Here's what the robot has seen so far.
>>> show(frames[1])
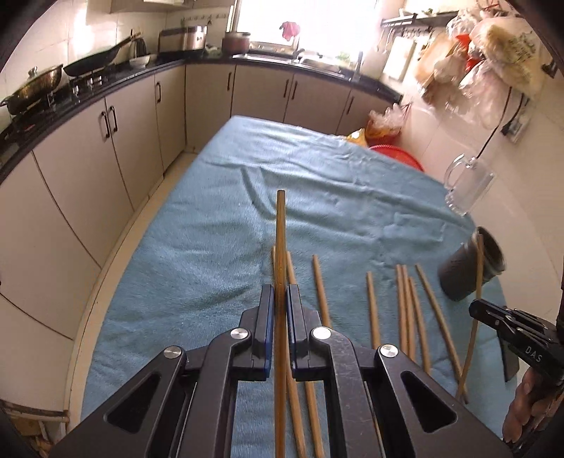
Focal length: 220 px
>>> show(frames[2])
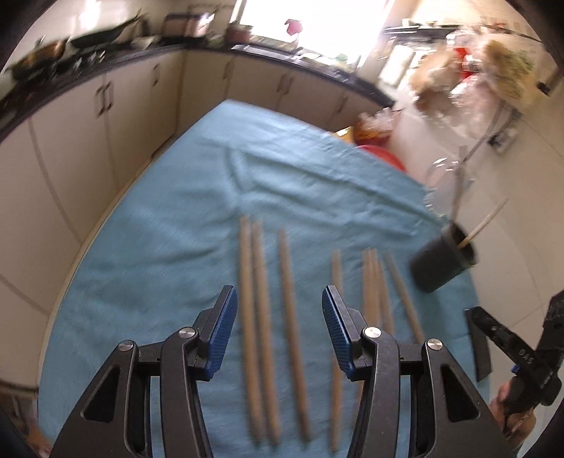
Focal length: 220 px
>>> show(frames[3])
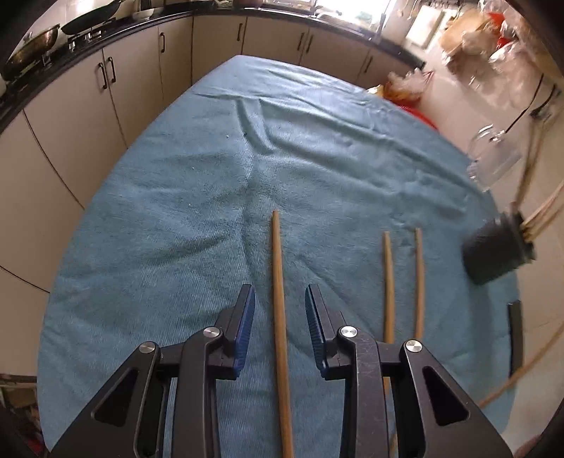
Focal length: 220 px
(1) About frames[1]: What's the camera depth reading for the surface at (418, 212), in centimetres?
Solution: 37.2 centimeters.
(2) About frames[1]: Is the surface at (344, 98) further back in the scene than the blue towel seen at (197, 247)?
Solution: Yes.
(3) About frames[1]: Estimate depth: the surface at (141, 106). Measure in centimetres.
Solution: Close to 78.1 centimeters.
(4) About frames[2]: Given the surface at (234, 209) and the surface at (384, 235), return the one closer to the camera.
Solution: The surface at (234, 209), by the look of it.
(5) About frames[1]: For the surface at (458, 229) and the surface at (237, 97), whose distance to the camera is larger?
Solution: The surface at (237, 97) lies farther out.
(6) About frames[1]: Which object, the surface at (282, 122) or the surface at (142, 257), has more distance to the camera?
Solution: The surface at (282, 122), by depth.
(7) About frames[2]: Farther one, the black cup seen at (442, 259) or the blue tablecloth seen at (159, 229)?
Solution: My answer is the black cup.
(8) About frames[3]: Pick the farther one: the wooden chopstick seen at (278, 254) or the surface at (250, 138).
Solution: The surface at (250, 138) is further.
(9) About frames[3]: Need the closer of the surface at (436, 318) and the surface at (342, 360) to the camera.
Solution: Should be the surface at (342, 360).
